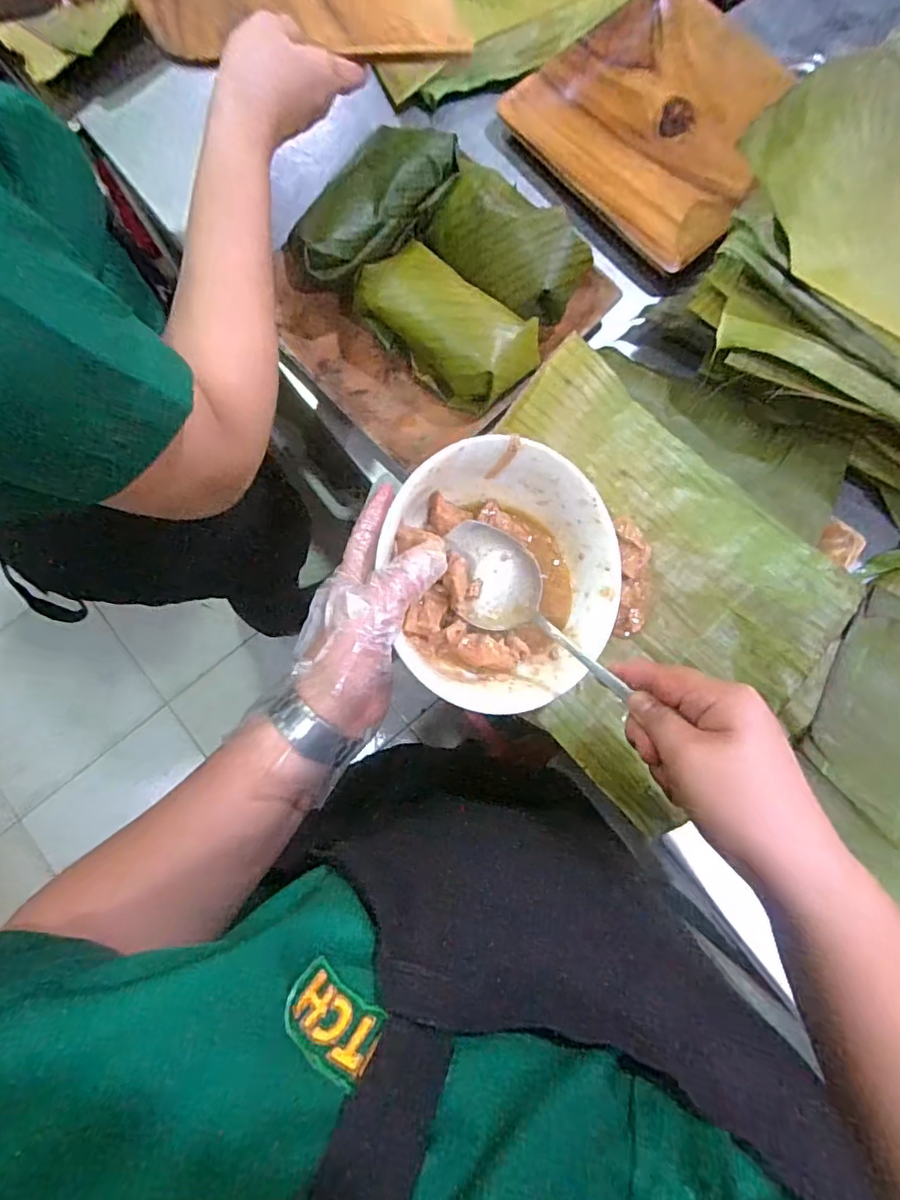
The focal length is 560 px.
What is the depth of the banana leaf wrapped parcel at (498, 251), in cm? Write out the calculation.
Edges: (441, 201), (581, 285)
Physical size ≈ 14.2 cm
Apparent size = sqrt((581 - 441)^2 + (285 - 201)^2) = 163 px
Distance = focal length * physical size / apparent size = 560 * 14.2 / 163 = 48.8 cm
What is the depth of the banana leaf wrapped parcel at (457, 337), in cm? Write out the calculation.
Edges: (370, 264), (507, 394)
Physical size ≈ 16.0 cm
Apparent size = sqrt((507 - 370)^2 + (394 - 264)^2) = 189 px
Distance = focal length * physical size / apparent size = 560 * 16.0 / 189 = 47.4 cm
